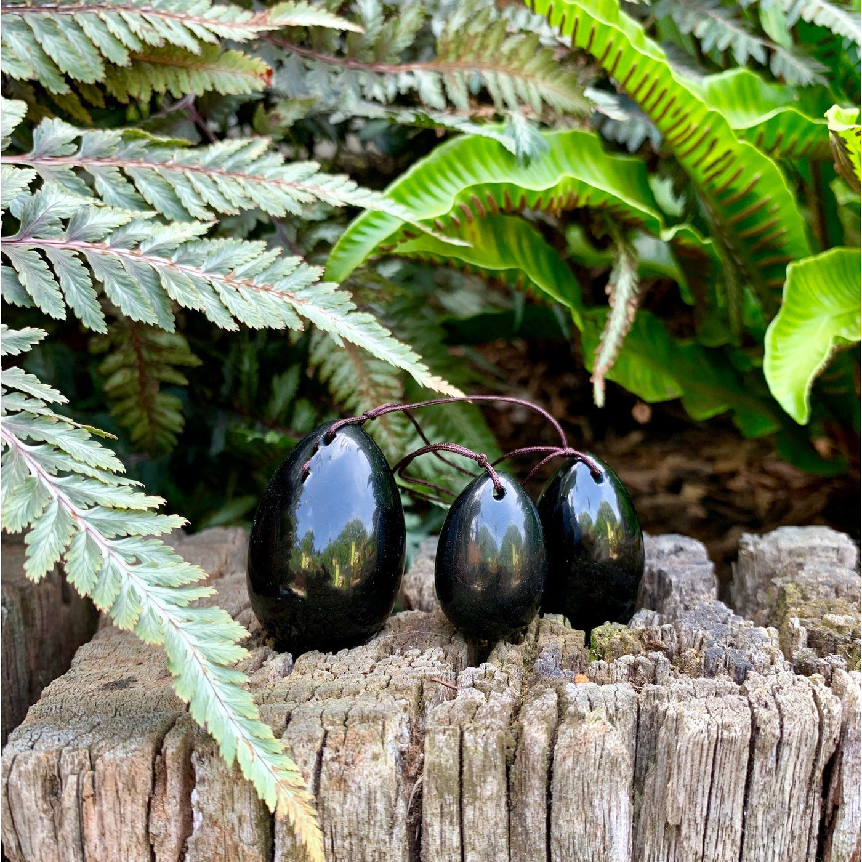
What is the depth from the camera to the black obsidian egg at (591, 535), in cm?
19.9
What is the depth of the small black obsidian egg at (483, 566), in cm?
18.5
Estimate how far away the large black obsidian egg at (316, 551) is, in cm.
18.4
